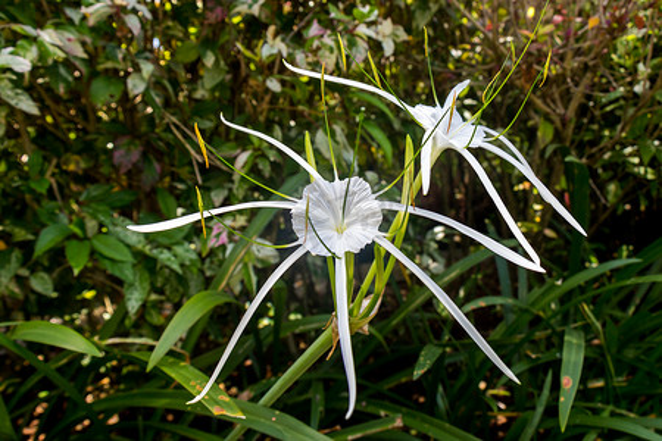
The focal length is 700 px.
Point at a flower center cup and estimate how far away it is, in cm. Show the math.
Position in the image: (336, 216)
Edge pixels: (293, 227), (378, 208)
Apparent span = √((378 - 293)² + (227 - 208)²) = 87 px
True span ≈ 4.7 cm
Depth = focal length × true span / apparent span = 700 × 4.7 / 87 = 37.8 cm
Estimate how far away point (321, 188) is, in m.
0.377
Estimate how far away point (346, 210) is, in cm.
38.1
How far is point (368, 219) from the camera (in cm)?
37.6
